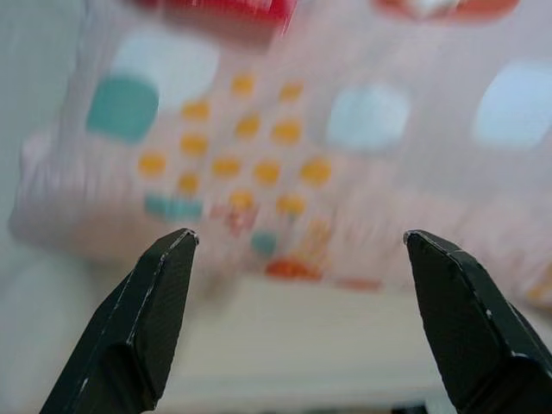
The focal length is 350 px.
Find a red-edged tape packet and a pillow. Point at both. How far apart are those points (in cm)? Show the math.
Red-edged tape packet: pixel (277, 12), depth ≈ 18.2 cm
Pillow: pixel (374, 122), depth ≈ 18.7 cm
Offset in the image plane ≈ 7.7 cm
Depth offset = 18.7 - 18.2 = 0.5 cm
Distance = √(offset in the image plane² + depth offset²) = √(7.7² + 0.5²) = 7.7 cm
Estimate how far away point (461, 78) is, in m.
0.181
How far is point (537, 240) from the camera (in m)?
0.183
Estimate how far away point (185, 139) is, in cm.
20.7
